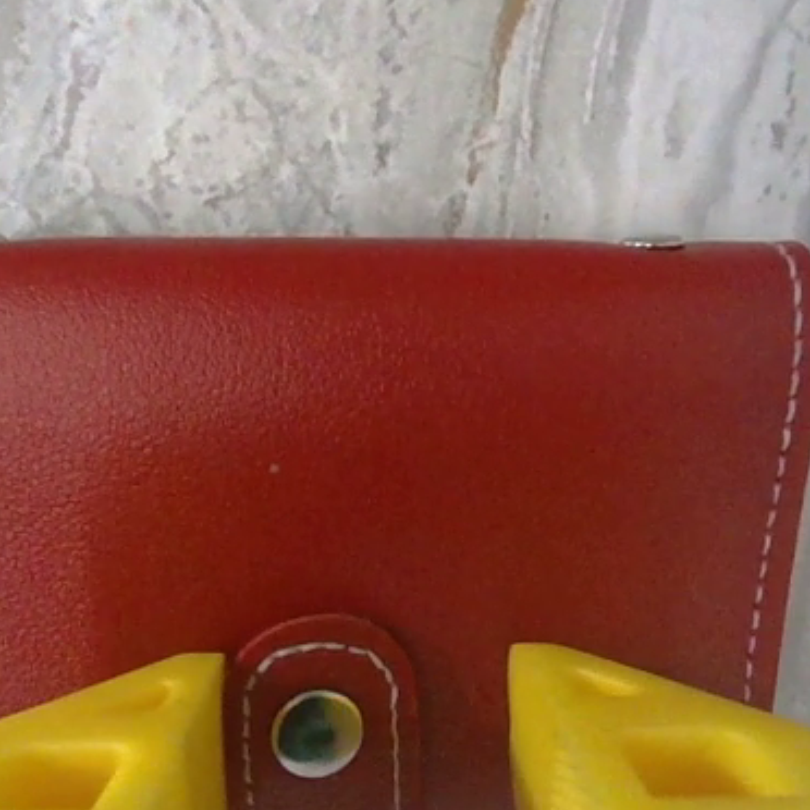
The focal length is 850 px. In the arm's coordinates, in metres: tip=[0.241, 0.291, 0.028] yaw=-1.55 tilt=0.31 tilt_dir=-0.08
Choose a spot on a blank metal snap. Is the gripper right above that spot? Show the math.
Blank metal snap: at (318, 730)
Where the gripper would land: (371, 688)
Offset right in the image: about -0.005 m
Offset up in the image: about -0.002 m
Image right, in the arm's axes = (cos(yaw), sin(yaw)) = (cos(-1.55), sin(-1.55)) = (0.021, -1.000)
Image up, in the arm's axes = (-sin(yaw), cos(yaw)) = (1.000, 0.021)
Move = offset right * image right + offset up * image up = -0.005 * (0.021, -1.000) + (-0.002) * (1.000, 0.021) = (-0.002, 0.005) m
Goal = tip + move = (0.241, 0.291) + (-0.002, 0.005) = (0.239, 0.296) m
Length of the move = sqrt((-0.002)^2 + 0.005^2) = 0.005 m
Lined up (within 0.02 m)? 0.005 < 0.02, so yes
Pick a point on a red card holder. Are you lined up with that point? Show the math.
Red card holder: at (356, 469)
Where the gripper would land: (371, 688)
Offset right in the image: about 0.000 m
Offset up in the image: about 0.026 m
Image right, in the arm's axes = (cos(yaw), sin(yaw)) = (cos(-1.55), sin(-1.55)) = (0.021, -1.000)
Image up, in the arm's axes = (-sin(yaw), cos(yaw)) = (1.000, 0.021)
Move = offset right * image right + offset up * image up = 0.000 * (0.021, -1.000) + 0.026 * (1.000, 0.021) = (0.026, 0.001) m
Goal = tip + move = (0.241, 0.291) + (0.026, 0.001) = (0.267, 0.292) m
Length of the move = sqrt(0.026^2 + 0.001^2) = 0.026 m
Lined up (within 0.02 m)? 0.026 >= 0.02, so no
